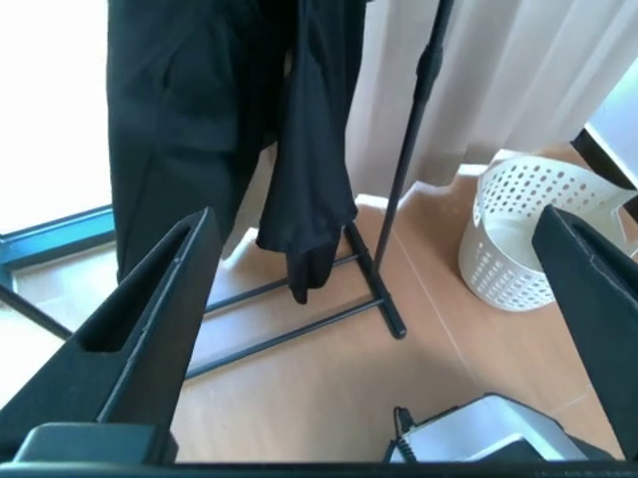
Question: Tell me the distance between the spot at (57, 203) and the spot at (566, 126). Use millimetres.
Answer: Roughly 1659 mm.

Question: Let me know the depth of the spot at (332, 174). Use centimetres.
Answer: The depth is 45.6 cm.

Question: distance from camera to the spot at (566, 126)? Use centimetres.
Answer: I'd estimate 143.6 cm.

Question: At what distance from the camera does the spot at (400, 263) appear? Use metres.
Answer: Depth: 1.369 m.

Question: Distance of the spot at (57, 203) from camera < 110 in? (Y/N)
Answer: Y

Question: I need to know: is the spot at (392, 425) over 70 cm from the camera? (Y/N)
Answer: Y

